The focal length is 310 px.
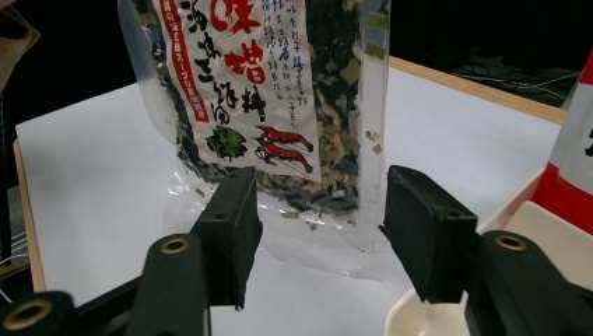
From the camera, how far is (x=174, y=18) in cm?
18.3

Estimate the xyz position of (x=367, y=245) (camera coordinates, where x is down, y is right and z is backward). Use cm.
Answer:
(6.0, 5.5, -23.7)

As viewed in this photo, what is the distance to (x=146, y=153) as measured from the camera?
1.225ft

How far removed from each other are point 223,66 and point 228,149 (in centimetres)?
6.3

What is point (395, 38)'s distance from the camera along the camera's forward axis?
60.05 inches

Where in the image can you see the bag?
(270, 90)

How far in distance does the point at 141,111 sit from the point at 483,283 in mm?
484

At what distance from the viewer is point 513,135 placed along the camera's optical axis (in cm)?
34.1

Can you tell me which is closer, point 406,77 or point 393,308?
point 393,308

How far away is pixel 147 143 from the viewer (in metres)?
0.390

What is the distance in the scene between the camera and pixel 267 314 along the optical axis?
0.218m

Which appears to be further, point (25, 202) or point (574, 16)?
point (574, 16)

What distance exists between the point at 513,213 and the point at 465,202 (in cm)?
5.6

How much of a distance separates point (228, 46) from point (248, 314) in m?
0.181

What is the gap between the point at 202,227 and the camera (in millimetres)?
72

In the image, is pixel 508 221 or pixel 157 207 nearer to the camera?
pixel 508 221

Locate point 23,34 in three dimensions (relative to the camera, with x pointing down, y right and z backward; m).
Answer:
(-0.120, -0.244, -0.271)

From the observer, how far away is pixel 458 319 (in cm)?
20.0
